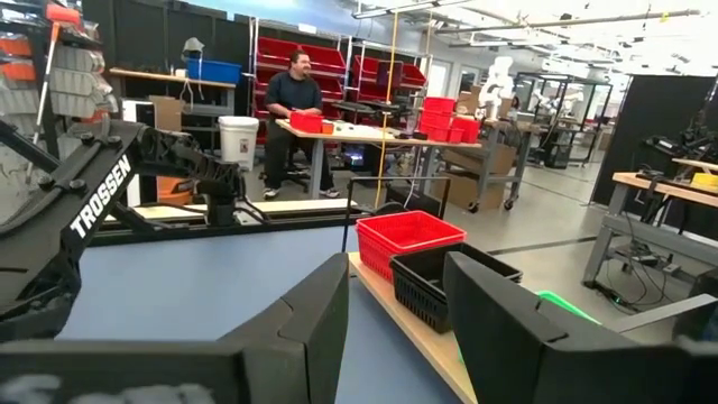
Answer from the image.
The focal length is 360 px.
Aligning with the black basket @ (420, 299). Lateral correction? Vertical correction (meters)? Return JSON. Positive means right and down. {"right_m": 0.061, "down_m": 0.206}
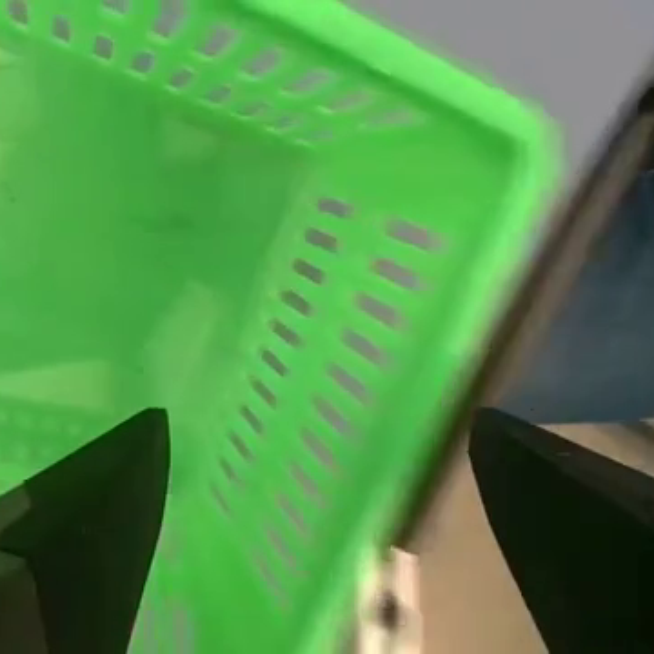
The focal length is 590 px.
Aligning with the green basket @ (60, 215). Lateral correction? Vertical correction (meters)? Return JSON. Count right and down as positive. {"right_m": -0.054, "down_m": -0.036}
